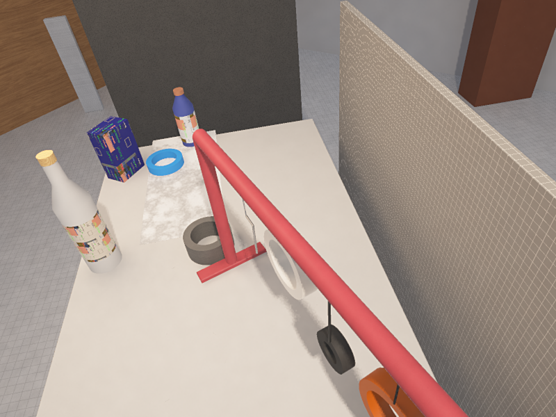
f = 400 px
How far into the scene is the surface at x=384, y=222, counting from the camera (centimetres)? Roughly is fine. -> 109 cm
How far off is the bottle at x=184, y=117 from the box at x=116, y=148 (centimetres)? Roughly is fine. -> 22 cm
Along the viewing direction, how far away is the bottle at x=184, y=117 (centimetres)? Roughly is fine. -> 121 cm
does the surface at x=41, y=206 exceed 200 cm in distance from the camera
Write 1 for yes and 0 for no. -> 1
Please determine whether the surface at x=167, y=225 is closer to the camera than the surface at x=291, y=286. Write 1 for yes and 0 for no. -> 0
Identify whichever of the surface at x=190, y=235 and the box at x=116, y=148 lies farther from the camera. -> The box at x=116, y=148
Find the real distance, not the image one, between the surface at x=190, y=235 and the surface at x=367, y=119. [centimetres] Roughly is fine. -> 56 cm
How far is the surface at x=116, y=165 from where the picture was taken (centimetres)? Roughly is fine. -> 113 cm
